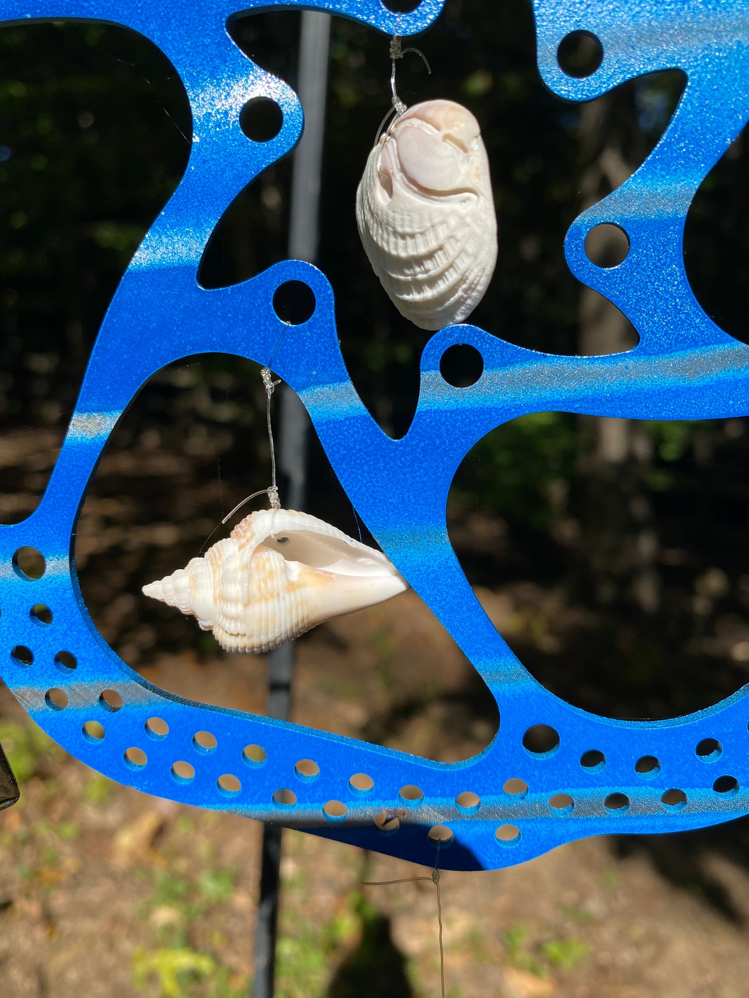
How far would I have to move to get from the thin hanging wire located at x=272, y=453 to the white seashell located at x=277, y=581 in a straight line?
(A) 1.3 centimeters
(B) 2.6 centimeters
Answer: B
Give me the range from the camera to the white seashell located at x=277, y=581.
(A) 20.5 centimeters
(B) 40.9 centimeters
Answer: A
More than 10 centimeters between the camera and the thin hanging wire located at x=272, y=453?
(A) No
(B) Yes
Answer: B
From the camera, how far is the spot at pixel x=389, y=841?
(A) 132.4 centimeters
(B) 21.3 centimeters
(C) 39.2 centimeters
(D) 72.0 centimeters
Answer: B
